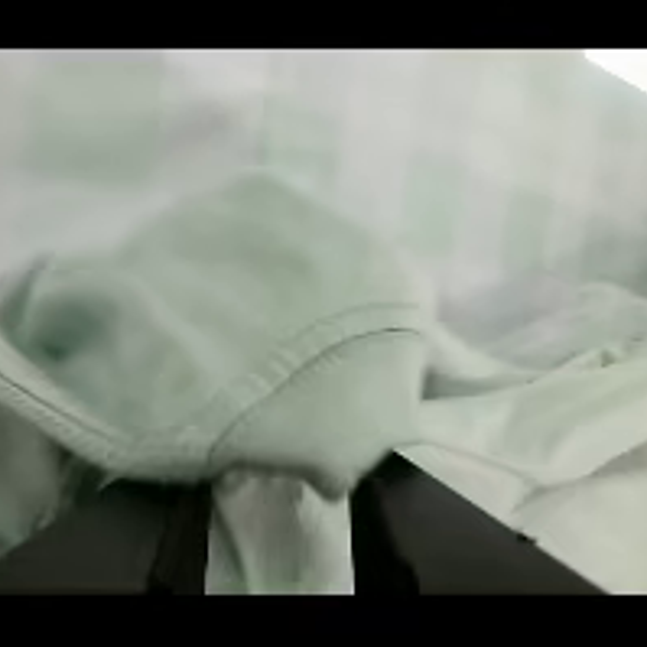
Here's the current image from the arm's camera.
Looking at this photo, what's the depth of point (177, 128)?

0.238m

what depth is point (365, 206) at

0.304m

Distance of point (320, 79) relative to point (365, 206)?

0.052m

Which one's nearer, point (320, 79) or point (183, 99)?

Point (183, 99)

Camera-to-point (206, 115) range?

0.245m

Is point (235, 164) more than 0.5m from where the picture was taken?

No

Please tell me the depth of point (160, 225) as seen from the camera.

0.234m

